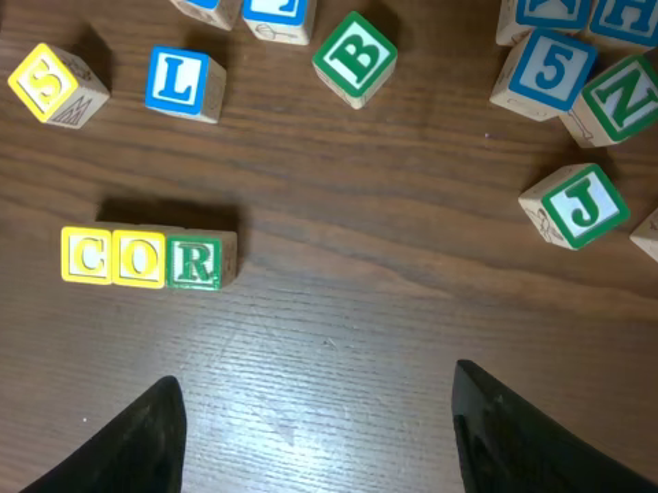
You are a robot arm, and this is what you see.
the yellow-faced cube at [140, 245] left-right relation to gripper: left
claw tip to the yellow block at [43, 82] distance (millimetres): 225
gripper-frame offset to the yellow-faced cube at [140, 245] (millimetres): left by 87, down by 27, forward by 140
